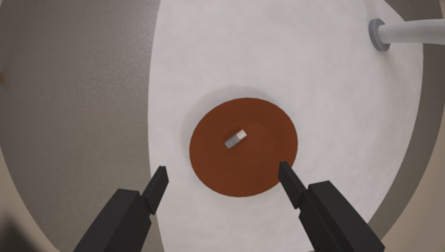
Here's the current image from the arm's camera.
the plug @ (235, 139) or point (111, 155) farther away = point (111, 155)
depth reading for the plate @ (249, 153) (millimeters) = 319
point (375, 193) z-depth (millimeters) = 403
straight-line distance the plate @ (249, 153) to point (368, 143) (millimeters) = 361
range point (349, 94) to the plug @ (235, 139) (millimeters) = 282
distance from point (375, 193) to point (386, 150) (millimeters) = 197
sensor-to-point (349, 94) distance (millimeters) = 291
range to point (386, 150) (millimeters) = 346
